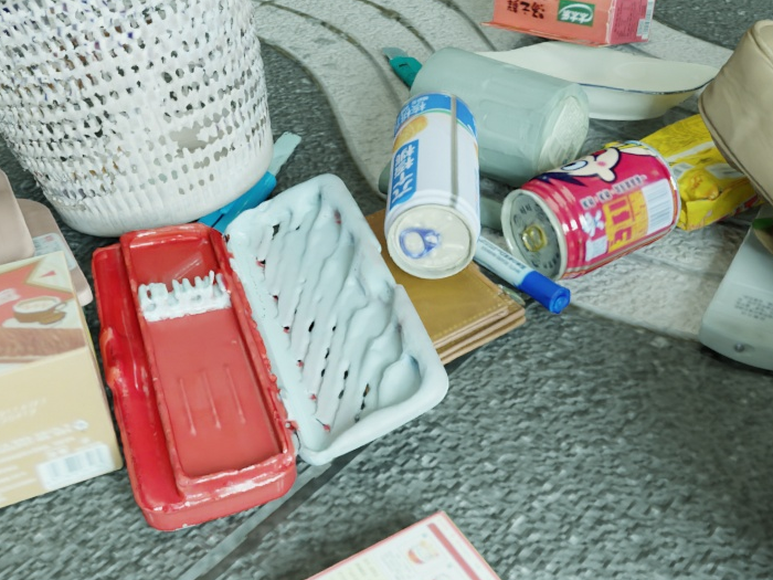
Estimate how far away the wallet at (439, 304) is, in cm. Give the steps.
Edges: (378, 210), (463, 356)
Actual size ≈ 9.8 cm
Size in the image = √((463 − 378)² + (356 − 210)²) = 169 px
Focal length ≈ 1010 px
Distance = focal length × actual size / size in the image = 1010 × 9.8 / 169 = 58.6 cm
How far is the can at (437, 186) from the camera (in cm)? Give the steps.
Edges: (432, 92), (431, 279)
Actual size ≈ 11.1 cm
Size in the image = √((432 − 431)² + (279 − 92)²) = 187 px
Distance = focal length × actual size / size in the image = 1010 × 11.1 / 187 = 60.0 cm
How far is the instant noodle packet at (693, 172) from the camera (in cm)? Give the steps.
Edges: (678, 120), (720, 220)
Actual size ≈ 7.3 cm
Size in the image = √((720 − 678)² + (220 − 120)²) = 108 px
Distance = focal length × actual size / size in the image = 1010 × 7.3 / 108 = 68.3 cm
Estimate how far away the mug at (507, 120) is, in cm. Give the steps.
Edges: (386, 58), (589, 119)
Actual size ≈ 14.7 cm
Size in the image = √((589 − 386)² + (119 − 58)²) = 212 px
Distance = focal length × actual size / size in the image = 1010 × 14.7 / 212 = 70.0 cm
